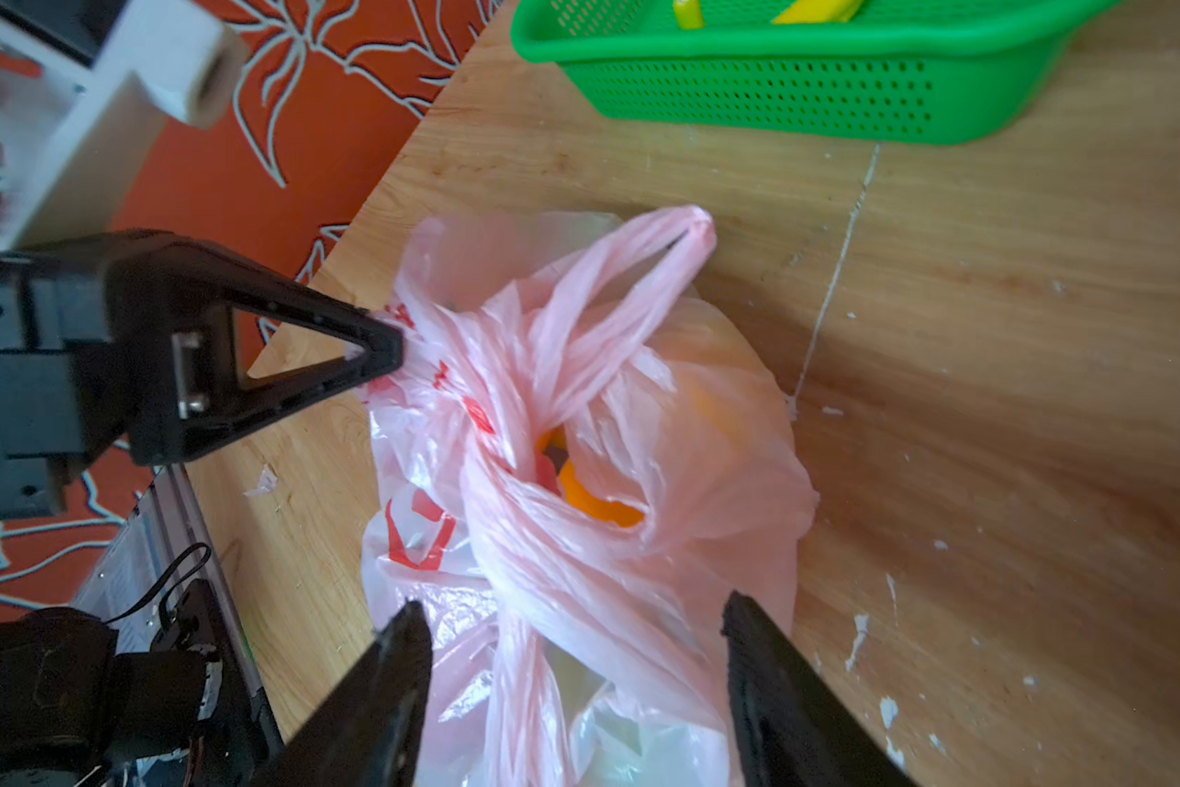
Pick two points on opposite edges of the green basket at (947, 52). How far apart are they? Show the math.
Real size ≈ 31.7 cm
Opposite edges: (514, 45), (1066, 45)
Apparent size = 1066 − 514 = 552 px
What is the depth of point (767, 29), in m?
0.236
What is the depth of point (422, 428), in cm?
18.1
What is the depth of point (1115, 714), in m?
0.162
